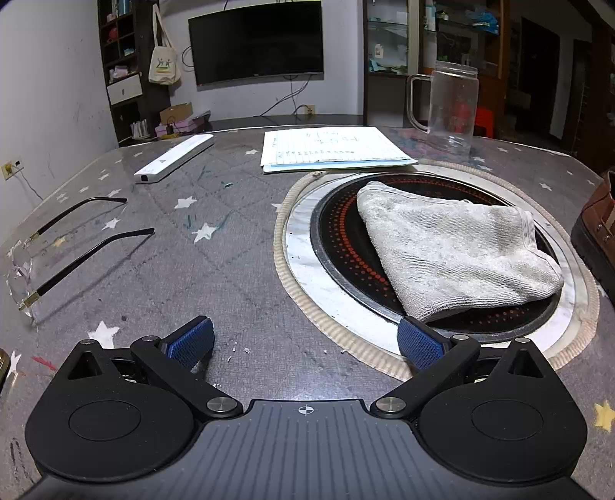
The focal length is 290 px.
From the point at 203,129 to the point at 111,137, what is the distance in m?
0.789

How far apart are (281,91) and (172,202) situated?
2.118 m

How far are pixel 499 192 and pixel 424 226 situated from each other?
0.175m

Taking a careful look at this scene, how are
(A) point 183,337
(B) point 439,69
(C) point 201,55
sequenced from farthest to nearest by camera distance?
1. (C) point 201,55
2. (B) point 439,69
3. (A) point 183,337

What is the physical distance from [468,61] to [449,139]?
2.387 m

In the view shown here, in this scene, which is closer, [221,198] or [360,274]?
[360,274]

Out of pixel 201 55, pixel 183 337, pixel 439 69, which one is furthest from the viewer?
pixel 201 55

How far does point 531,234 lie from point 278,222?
224 mm

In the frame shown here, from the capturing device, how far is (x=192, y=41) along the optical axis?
165.8 centimetres

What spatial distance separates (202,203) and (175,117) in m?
2.113

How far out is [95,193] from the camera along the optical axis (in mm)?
330

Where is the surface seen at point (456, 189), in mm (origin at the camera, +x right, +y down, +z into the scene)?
(175, -75, 295)

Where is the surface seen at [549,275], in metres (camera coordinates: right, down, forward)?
(0.182, 0.016, 0.156)

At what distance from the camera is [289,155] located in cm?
35.7

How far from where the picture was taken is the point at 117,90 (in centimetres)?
158.6

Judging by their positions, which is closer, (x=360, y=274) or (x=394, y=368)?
(x=394, y=368)

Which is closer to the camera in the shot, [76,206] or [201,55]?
[76,206]

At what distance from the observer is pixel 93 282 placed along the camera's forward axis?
189mm

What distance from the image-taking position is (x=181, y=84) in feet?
6.243

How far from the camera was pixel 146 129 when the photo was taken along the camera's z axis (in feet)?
6.120

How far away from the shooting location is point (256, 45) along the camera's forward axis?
1.725m

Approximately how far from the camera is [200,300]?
0.577 feet

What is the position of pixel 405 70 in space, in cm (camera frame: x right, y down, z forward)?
(67.3, -124.1, 157.5)
